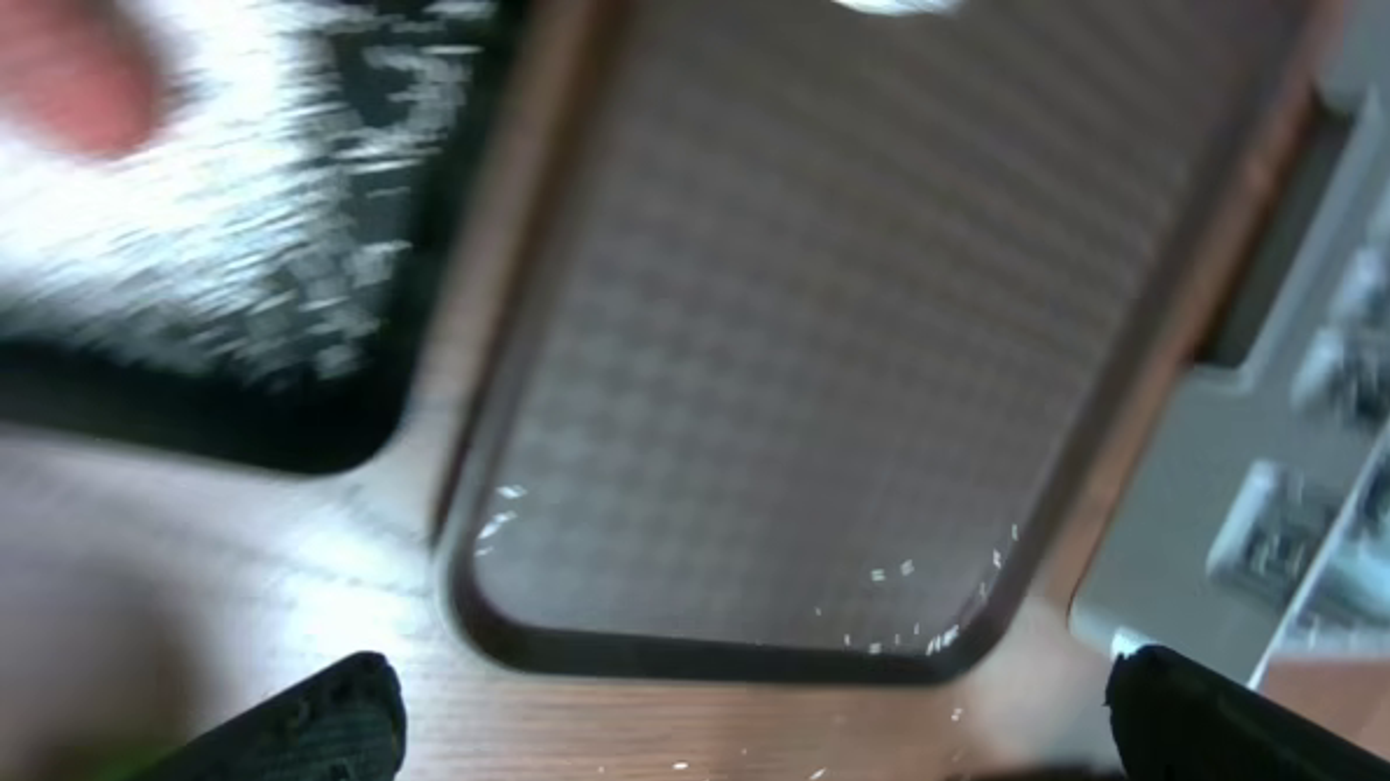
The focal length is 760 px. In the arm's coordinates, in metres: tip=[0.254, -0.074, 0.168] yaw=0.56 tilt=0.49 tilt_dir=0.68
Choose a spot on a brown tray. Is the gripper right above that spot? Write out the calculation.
Brown tray: pixel (878, 210)
Going straight down, the gripper lands at: (489, 331)
Gap right in the picture ≈ 0.146 m
Gap up in the picture ≈ 0.030 m
Picture right, in the arm's axes = (cos(yaw), sin(yaw)) = (cos(0.56), sin(0.56)) = (0.847, 0.531)
Picture up, in the arm's axes = (-sin(yaw), cos(yaw)) = (-0.531, 0.847)
Move = gap right * picture right + gap up * picture up = 0.146 * (0.847, 0.531) + 0.030 * (-0.531, 0.847) = (0.108, 0.103) m
New position = tip + move = (0.254, -0.074) + (0.108, 0.103) = (0.362, 0.029) m
Distance to move = sqrt(0.108^2 + 0.103^2) = 0.149 m
Lined up (within 0.02 m)? 0.149 >= 0.02, so no
